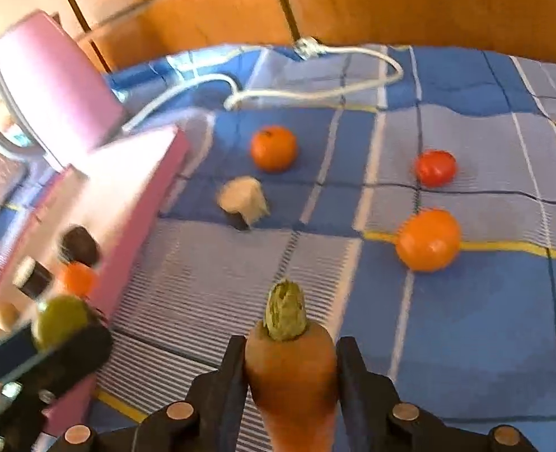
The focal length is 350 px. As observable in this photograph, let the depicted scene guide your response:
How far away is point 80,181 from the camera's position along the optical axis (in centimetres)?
39.0

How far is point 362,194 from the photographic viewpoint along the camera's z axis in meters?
0.24

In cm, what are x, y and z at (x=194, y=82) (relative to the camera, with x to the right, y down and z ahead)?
(-12.4, -21.1, 46.6)

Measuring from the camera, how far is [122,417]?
17.1cm

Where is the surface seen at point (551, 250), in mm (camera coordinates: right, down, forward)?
(170, 11, 165)

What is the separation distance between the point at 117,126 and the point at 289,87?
0.26 metres

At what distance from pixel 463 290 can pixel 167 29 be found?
550 mm

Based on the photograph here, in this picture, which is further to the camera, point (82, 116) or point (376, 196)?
point (82, 116)

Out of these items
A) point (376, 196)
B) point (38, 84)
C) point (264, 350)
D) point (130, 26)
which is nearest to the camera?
point (264, 350)

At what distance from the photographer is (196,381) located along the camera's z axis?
86 millimetres

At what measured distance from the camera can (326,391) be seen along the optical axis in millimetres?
93

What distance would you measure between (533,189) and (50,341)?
30.1cm

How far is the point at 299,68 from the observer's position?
0.40 m

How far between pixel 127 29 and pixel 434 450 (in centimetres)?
65.5

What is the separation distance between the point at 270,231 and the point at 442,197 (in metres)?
0.12

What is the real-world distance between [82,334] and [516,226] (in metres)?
0.24

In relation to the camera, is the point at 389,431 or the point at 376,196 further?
the point at 376,196

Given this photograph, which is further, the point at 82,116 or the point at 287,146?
the point at 82,116

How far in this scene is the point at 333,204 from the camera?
245 millimetres

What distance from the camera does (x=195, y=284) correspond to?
0.23 meters

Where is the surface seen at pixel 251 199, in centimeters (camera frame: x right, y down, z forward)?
(-1.9, -1.9, 24.1)

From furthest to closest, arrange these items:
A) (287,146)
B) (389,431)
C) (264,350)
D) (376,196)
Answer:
(287,146)
(376,196)
(264,350)
(389,431)

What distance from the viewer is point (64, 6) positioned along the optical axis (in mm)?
460
